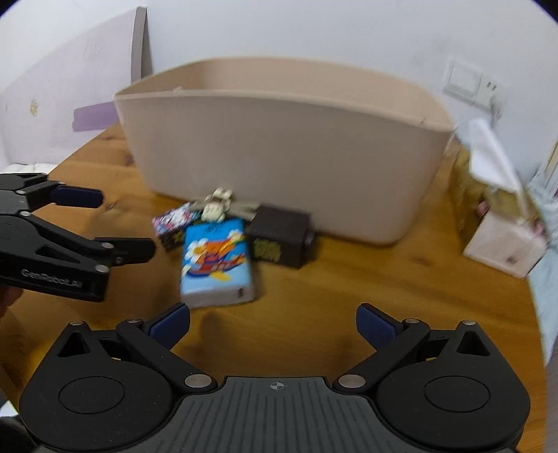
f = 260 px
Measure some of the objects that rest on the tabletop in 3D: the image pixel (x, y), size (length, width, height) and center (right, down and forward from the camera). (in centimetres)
small colorful box: [216, 270]; [6.4, 4.8, 2.3]; [-4.5, 2.8, 18.6] cm
black box: [277, 235]; [4.6, 3.1, 3.2]; [0.2, 1.1, 19.7] cm

